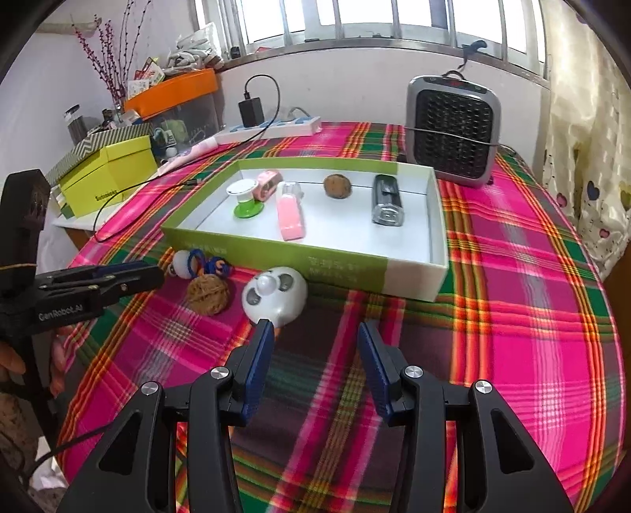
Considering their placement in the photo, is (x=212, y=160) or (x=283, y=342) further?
(x=212, y=160)

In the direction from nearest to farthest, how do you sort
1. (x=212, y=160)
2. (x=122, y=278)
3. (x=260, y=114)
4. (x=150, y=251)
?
1. (x=122, y=278)
2. (x=150, y=251)
3. (x=212, y=160)
4. (x=260, y=114)

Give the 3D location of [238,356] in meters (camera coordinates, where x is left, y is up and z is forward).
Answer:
(0.030, -0.036, 0.088)

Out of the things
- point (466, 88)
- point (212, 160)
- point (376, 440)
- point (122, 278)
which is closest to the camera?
point (376, 440)

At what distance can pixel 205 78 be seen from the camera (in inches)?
18.05

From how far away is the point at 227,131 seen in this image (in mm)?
493

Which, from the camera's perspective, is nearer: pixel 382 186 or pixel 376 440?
pixel 376 440

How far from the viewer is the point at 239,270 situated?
0.638 feet

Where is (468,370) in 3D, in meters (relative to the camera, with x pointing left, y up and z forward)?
(-0.093, -0.064, 0.115)

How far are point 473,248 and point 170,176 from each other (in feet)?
1.66

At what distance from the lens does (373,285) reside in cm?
15.7

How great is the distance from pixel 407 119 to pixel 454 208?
0.398 feet

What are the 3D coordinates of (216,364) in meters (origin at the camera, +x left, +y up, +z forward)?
(0.063, -0.065, 0.139)

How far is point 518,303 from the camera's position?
136mm

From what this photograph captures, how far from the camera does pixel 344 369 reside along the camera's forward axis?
13.1cm

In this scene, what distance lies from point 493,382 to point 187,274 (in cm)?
23.9

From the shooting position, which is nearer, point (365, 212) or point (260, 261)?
point (260, 261)

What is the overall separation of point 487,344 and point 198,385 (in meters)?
0.16

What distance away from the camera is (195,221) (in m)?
0.24

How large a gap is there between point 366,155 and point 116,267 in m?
0.35

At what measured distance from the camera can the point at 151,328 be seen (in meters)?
0.16

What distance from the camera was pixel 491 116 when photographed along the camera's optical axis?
0.17 m

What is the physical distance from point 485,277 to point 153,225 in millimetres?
381
